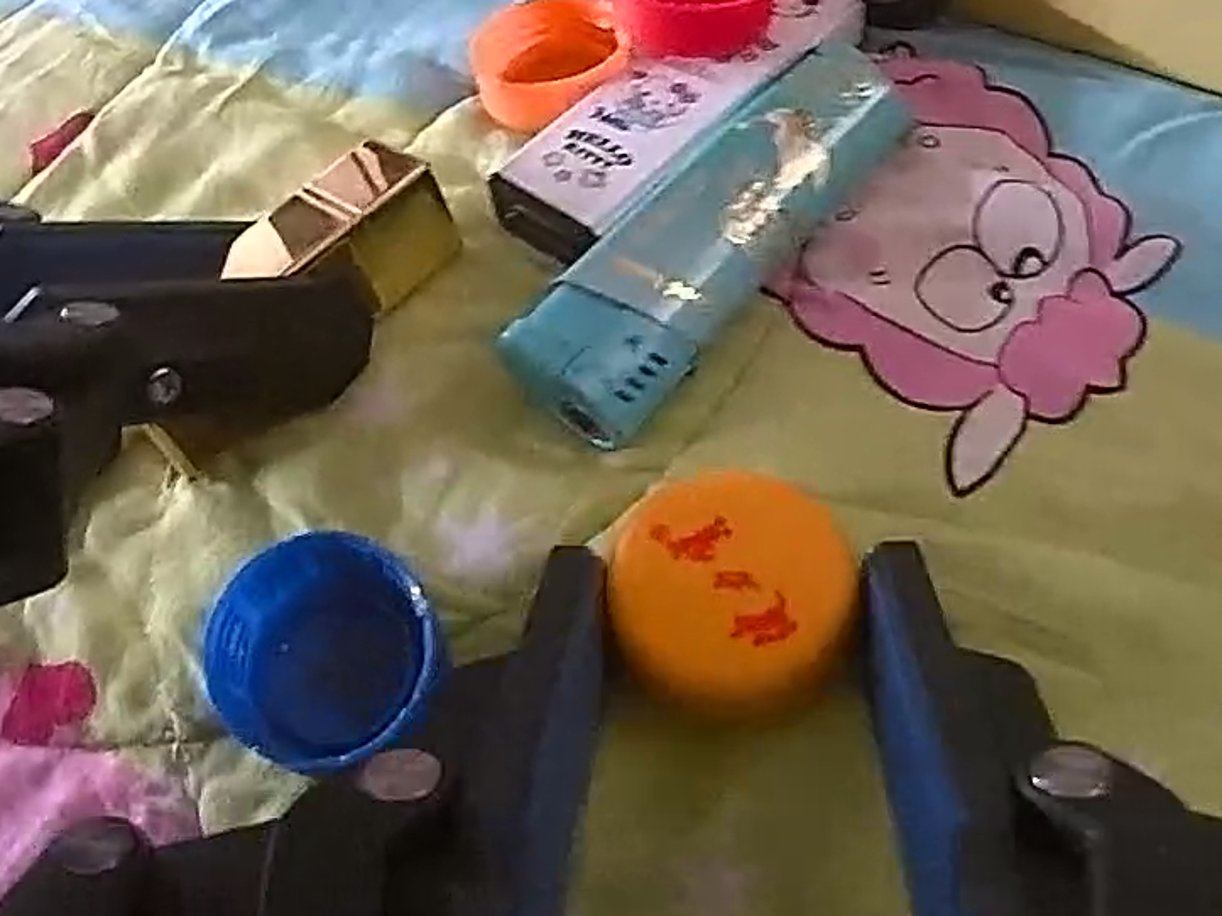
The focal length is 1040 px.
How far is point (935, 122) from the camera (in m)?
0.18
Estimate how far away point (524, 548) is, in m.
0.13
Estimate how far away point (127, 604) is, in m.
0.12
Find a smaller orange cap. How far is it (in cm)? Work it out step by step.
Pixel: (736, 587)
Edges: (609, 594), (857, 594)
Span in pixels = 857 − 609 = 248 px
True span ≈ 2.8 cm
Distance from the camera = focal length × true span / span in pixels = 1040 × 2.8 / 248 = 11.7 cm
